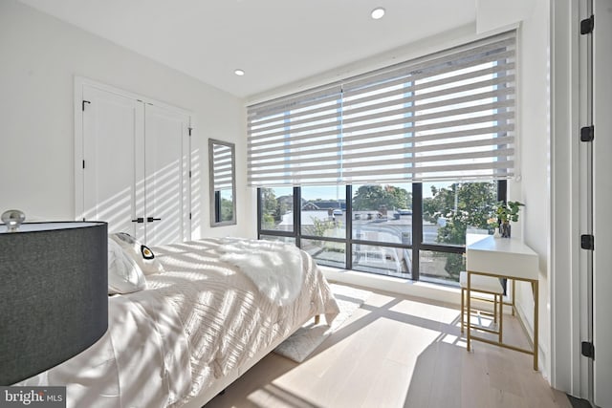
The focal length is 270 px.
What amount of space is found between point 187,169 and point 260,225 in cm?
151

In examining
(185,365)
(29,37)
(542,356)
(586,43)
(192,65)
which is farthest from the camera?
(192,65)

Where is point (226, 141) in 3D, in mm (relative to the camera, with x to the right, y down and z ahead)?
(-1263, -983, 4258)

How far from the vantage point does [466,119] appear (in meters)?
2.74

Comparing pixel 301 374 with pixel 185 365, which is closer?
pixel 185 365

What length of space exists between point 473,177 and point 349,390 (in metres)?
2.29

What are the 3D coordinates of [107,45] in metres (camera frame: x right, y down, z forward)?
(-2.11, -1.69, 2.87)

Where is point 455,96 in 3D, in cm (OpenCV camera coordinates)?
(156, -112, 281)

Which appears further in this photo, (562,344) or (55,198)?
(55,198)

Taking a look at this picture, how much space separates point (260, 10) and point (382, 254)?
9.88 feet

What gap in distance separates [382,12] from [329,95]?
131 centimetres

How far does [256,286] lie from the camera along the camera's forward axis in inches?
64.8

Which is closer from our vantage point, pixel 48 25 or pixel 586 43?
pixel 586 43

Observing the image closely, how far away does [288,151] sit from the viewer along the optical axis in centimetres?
410

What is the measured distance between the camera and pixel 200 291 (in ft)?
4.59

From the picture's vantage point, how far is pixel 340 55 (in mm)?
3236

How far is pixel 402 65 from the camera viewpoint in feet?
10.2

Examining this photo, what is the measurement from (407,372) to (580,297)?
1.09m

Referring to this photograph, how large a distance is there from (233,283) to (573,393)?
2071mm

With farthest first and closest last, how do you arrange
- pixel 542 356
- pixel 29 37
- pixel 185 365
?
pixel 29 37 → pixel 542 356 → pixel 185 365

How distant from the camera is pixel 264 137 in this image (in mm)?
4367

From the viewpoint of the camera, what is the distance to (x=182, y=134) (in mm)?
3611

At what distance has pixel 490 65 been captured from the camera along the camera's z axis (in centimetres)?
268
